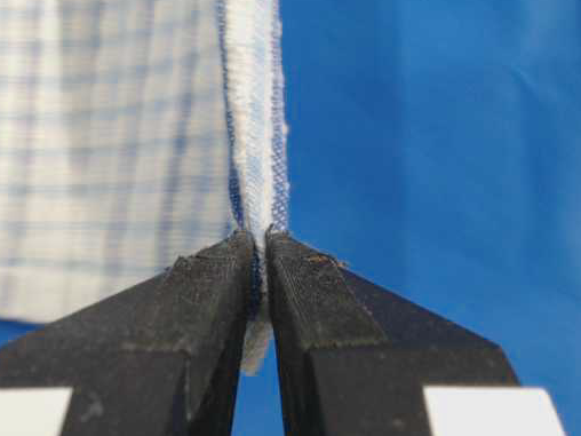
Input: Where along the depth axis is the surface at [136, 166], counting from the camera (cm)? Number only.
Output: 23.8
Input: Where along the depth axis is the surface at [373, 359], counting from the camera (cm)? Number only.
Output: 8.3
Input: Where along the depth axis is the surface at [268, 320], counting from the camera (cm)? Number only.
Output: 14.8
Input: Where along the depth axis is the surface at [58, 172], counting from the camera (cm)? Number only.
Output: 24.0
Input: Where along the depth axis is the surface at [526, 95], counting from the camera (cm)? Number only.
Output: 24.9
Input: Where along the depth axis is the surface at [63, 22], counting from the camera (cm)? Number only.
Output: 24.5
